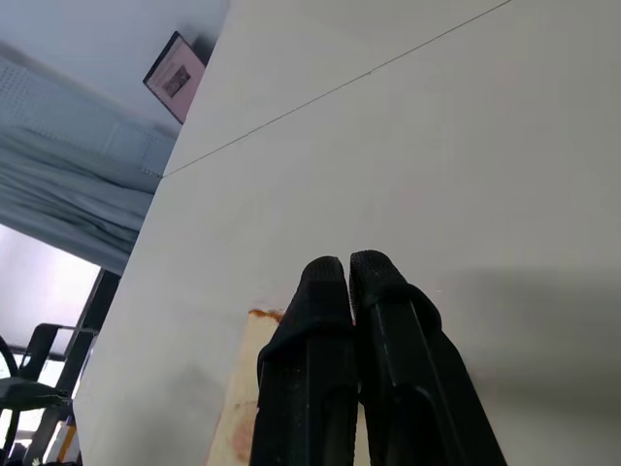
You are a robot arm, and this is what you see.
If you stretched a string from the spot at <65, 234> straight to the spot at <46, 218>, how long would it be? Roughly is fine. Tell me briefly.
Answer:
Estimated: 8 centimeters.
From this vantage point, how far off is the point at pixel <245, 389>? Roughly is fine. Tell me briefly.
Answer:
Around 22 centimeters.
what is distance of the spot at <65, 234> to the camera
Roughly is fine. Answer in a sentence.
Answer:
Its depth is about 126 centimeters.
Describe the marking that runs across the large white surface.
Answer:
A thin, dark, straight line runs diagonally across it.
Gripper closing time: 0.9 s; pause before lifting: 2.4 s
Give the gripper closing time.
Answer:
0.9 s
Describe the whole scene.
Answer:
Two black gripper fingers reach over a large, pale, smooth surface, with a flat beige item with reddish-brown marks partly hidden beneath them. In the tilted background on the left are a blue-grey curtain, a bright window area, a framed picture and some dark equipment.
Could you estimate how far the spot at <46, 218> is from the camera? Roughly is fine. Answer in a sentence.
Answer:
That's 125 centimeters.
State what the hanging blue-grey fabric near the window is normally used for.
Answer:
Covering a window and blocking light
